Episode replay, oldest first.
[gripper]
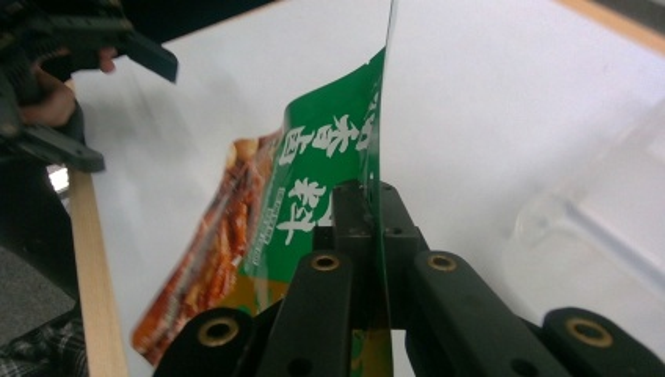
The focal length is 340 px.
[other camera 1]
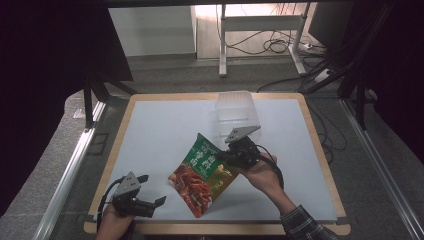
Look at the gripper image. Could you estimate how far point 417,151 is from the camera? 27.8 centimeters
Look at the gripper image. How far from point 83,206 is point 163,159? 7.2 centimeters
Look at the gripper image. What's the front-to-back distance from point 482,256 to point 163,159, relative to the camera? 7.0 centimeters
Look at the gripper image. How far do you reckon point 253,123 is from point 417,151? 14.8 centimeters
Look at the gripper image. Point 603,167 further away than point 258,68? nope
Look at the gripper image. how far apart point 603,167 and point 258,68 31.7 centimeters
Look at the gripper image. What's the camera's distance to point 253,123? 31.0 centimeters
